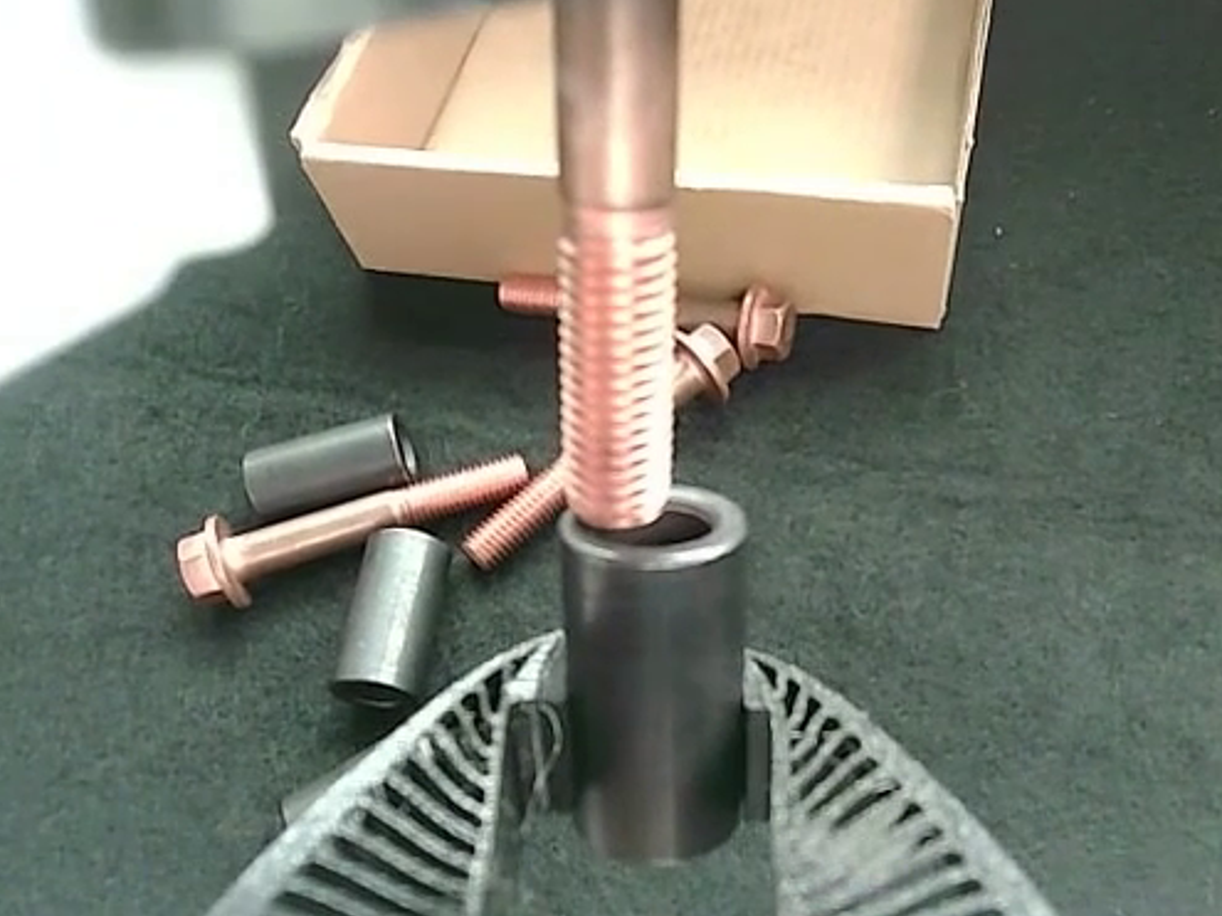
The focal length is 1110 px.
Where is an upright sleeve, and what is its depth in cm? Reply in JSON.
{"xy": [657, 699], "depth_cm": 11.4}
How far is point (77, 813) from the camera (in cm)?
22.2
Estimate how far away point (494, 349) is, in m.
0.280
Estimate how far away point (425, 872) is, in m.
0.092
